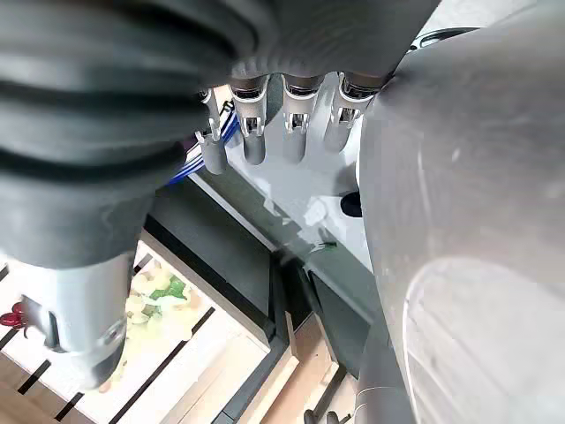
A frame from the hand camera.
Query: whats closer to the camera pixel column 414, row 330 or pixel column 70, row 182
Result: Pixel column 70, row 182.
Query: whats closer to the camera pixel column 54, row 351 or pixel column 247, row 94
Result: Pixel column 54, row 351.
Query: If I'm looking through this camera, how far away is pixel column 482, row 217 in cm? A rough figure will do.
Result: Approx. 7 cm.
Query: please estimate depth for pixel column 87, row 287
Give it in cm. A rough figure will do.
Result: Approx. 7 cm.
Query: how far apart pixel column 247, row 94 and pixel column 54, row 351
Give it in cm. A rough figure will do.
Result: Approx. 13 cm.
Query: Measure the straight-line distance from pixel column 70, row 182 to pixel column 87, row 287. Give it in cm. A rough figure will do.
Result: Approx. 4 cm.
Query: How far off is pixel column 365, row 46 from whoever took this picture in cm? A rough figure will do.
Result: Approx. 7 cm.
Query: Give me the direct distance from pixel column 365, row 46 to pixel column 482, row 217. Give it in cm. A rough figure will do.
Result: Approx. 5 cm.
